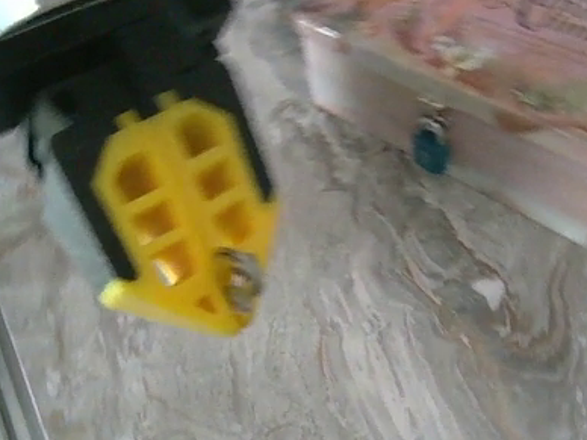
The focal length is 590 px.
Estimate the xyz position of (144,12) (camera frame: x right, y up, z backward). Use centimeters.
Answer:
(-3.5, 4.8, -13.9)

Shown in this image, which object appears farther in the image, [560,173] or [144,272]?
[560,173]

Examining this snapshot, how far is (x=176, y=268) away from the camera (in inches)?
5.89

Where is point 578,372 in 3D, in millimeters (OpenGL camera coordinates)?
(160, -87, -343)

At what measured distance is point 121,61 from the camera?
0.455ft

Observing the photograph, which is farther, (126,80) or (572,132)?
(572,132)

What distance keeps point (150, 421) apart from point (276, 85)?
29.2cm

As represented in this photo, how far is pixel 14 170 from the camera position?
50.3 centimetres

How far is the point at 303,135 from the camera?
472mm

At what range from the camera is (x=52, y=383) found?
0.38 m

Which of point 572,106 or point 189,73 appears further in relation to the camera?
point 572,106

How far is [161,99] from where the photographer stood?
0.14 meters

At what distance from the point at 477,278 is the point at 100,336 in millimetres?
255

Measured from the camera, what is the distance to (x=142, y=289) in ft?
0.46

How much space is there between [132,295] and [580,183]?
0.29m

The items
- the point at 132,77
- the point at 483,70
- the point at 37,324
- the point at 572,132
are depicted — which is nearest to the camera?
the point at 132,77

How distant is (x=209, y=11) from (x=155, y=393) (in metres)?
0.27

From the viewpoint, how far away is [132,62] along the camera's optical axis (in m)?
0.14

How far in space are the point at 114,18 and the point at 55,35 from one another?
14mm

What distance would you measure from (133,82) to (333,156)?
1.064 ft

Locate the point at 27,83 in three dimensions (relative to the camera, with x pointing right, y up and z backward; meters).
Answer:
(-0.060, 0.031, -0.131)

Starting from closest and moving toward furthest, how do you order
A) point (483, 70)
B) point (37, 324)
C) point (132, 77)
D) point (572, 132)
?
1. point (132, 77)
2. point (572, 132)
3. point (483, 70)
4. point (37, 324)

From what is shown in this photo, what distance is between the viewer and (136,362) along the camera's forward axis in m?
0.38
